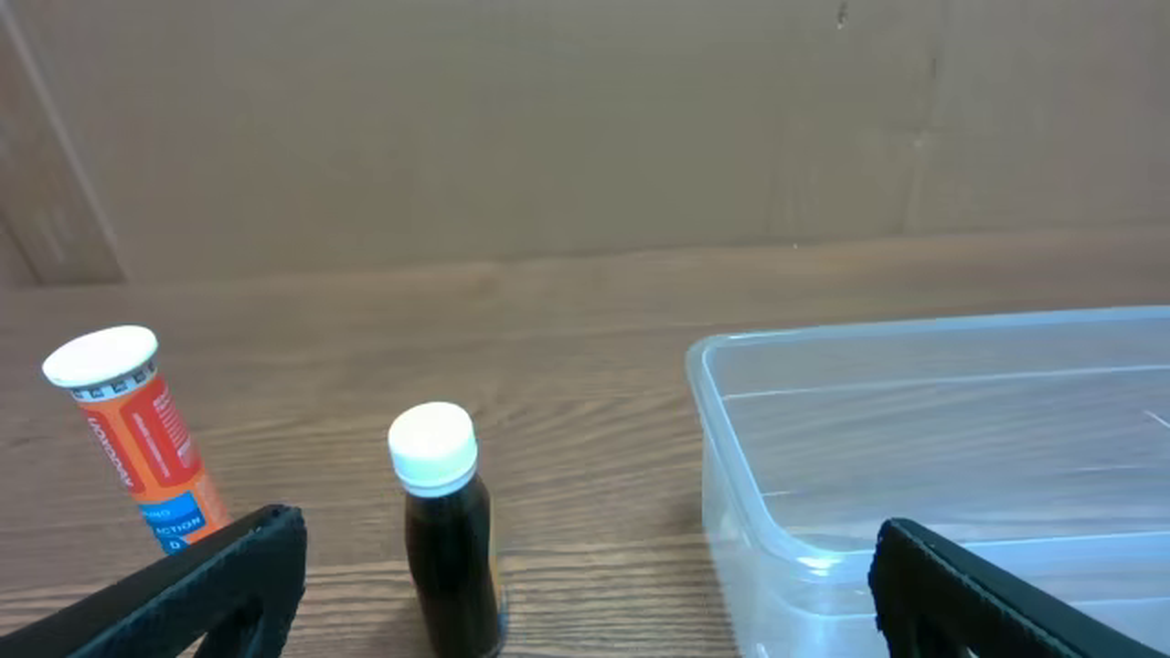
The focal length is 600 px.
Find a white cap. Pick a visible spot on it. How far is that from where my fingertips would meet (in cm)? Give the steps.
Where the fingertips would meet: at (582, 540), depth ~ 9.5 cm
White cap: at (432, 430), depth ~ 20.6 cm
Ahead = object depth - fingertip depth = 20.6 - 9.5 = 11.1 cm
Right of the fingertips ~ -5.3 cm
Down from the fingertips ~ 0.1 cm
Straight-line distance = sqrt(ahead**2 + right**2 + down**2) = sqrt(11.1**2 + (-5.3)**2 + 0.1**2) = 12.3 cm
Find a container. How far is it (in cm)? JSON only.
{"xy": [977, 426], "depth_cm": 31.0}
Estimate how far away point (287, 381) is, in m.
0.437
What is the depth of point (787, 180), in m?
0.602
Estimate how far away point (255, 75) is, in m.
0.527
